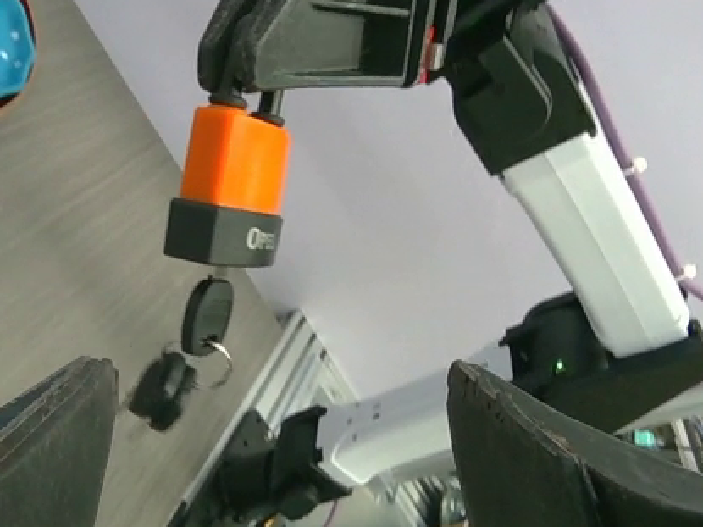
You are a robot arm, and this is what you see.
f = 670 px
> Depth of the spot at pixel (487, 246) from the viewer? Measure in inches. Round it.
about 33 inches
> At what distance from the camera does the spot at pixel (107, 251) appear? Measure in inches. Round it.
about 26 inches
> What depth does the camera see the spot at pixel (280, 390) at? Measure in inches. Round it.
about 33 inches
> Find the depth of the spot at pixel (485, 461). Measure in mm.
about 120 millimeters
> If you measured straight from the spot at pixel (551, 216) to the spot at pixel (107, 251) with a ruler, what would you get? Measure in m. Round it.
about 0.45 meters
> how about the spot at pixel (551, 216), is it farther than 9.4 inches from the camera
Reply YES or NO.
YES
